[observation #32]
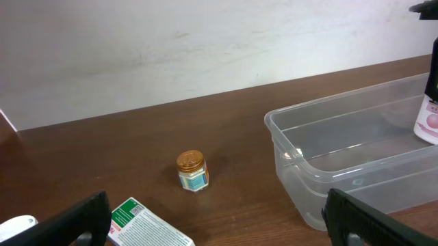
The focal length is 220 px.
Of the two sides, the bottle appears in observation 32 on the right.
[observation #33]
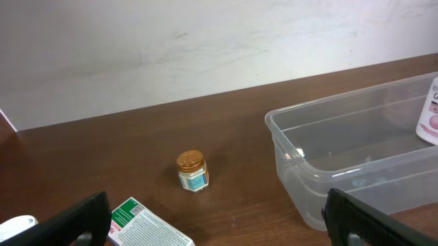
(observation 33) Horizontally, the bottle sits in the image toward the right.
